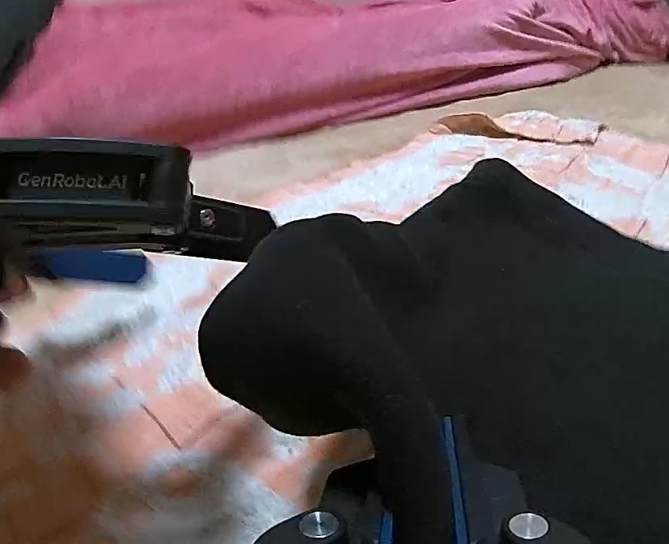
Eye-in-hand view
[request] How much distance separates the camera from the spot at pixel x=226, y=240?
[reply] Around 0.154 m
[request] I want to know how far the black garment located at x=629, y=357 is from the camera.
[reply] Around 0.142 m
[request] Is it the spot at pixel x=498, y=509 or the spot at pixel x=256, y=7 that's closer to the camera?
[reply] The spot at pixel x=498, y=509
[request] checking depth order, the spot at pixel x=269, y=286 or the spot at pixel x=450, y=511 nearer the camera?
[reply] The spot at pixel x=450, y=511
